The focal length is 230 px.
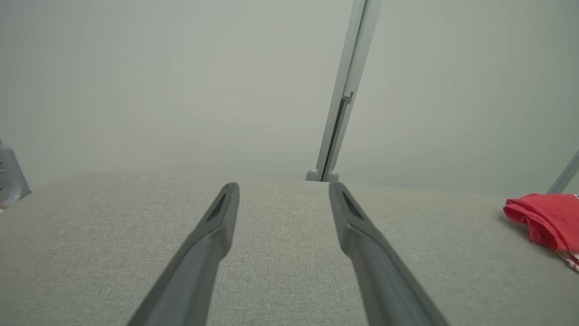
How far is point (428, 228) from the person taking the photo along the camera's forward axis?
33.5 centimetres

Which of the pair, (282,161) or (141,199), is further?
(282,161)

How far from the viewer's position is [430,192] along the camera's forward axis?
482 millimetres

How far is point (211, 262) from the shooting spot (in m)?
0.068

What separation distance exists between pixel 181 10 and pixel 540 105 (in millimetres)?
1146

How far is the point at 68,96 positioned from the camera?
60.8 cm

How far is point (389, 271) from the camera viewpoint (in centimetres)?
6.1

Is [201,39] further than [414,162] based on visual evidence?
No

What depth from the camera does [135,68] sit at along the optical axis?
0.595 metres

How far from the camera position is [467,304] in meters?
0.220

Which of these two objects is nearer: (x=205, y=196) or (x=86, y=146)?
(x=205, y=196)

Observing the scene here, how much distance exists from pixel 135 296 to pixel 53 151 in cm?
78.7

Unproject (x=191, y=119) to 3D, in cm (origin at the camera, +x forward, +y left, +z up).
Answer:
(66.9, 28.8, 12.9)

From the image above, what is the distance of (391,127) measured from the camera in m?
0.734

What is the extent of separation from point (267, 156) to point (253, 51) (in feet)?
1.008

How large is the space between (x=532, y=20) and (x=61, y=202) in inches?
45.74

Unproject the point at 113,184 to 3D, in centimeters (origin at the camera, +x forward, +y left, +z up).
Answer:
(35.3, 28.2, -3.5)

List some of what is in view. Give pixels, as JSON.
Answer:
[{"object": "garment", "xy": [547, 221]}]
